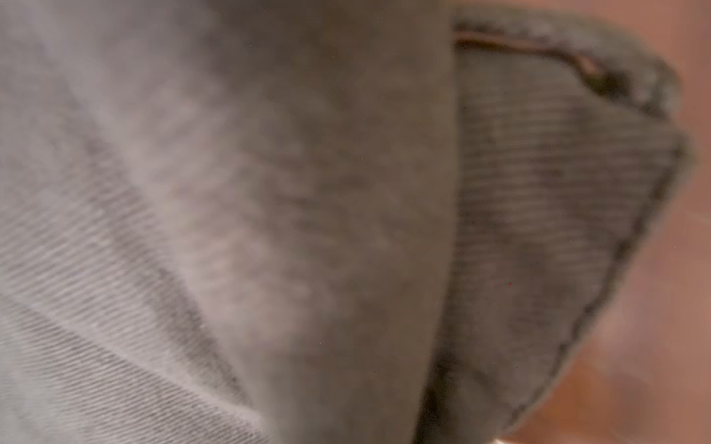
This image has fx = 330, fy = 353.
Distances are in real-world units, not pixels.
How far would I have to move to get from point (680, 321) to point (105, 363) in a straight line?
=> 13.8 centimetres
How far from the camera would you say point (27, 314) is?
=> 9.6 centimetres
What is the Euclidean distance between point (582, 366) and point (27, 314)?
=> 14.1 centimetres
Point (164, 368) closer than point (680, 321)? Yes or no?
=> no
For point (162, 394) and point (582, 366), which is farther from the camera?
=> point (162, 394)
